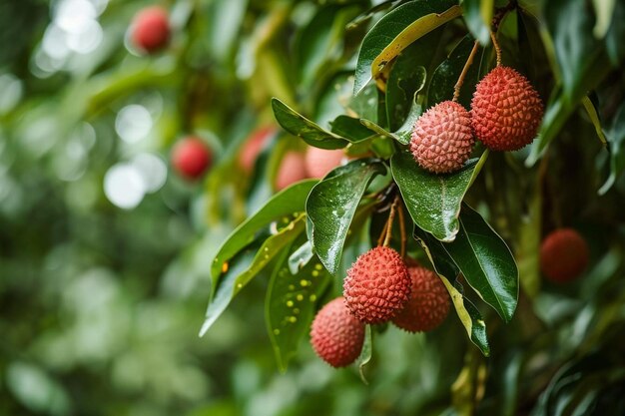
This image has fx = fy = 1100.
Input: 2 inches wide hole, the lychee fruit at pixel (505,110) pass or not
Yes or no?
Output: yes
Input: What's the span of the lychee stem at pixel (464,72) along its longest direction?
Output: about 1.1 inches
Input: What's the end-to-end length of the cluster of lychee at pixel (377,304)?
Output: about 2.6 inches
Input: Figure out the length of the green leaf at pixel (455,289).
Output: about 2.5 inches
